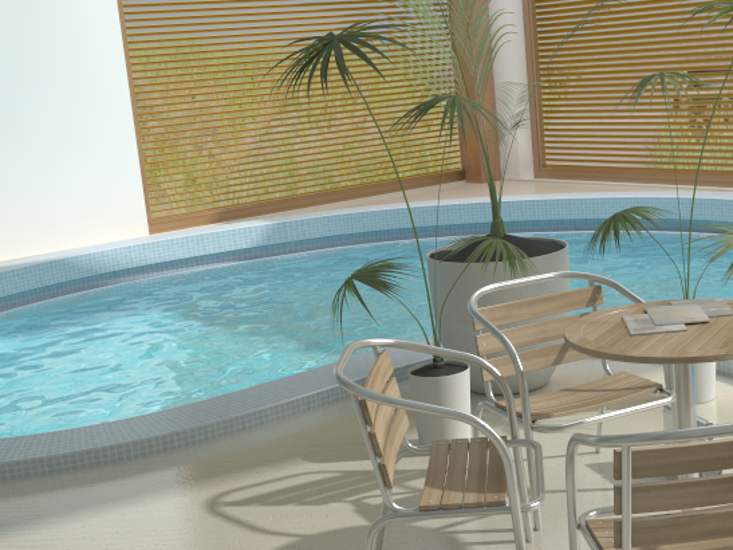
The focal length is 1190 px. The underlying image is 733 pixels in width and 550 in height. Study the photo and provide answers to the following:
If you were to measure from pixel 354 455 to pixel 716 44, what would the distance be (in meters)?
8.22

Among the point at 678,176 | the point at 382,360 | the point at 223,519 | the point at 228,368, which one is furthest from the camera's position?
the point at 678,176

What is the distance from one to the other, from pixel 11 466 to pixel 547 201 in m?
7.27

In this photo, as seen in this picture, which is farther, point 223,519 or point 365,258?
point 365,258

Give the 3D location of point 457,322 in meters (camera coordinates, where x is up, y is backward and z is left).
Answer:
(-0.21, -5.30, -0.41)

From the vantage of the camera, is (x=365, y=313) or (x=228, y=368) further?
(x=365, y=313)

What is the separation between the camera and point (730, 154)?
697 inches

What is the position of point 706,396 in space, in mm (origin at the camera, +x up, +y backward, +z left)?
(-519, -4969, -1454)

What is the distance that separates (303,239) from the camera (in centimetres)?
1158

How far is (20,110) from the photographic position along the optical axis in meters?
11.0

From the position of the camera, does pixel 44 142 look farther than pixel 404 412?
Yes

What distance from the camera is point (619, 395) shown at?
13.2ft

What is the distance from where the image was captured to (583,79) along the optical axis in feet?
43.2

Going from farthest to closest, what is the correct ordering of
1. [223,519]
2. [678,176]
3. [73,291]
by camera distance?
[678,176]
[73,291]
[223,519]

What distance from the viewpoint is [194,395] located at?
6933 millimetres

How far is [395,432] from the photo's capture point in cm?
354

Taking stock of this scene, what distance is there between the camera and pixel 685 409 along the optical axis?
3445mm

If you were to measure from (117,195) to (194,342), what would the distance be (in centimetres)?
371

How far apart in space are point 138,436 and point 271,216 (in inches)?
297

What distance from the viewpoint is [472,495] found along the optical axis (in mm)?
3251

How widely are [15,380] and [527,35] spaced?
7767 millimetres

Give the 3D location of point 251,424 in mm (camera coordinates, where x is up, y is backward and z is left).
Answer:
(-660, -5302, 504)

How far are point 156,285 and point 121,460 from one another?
570 cm
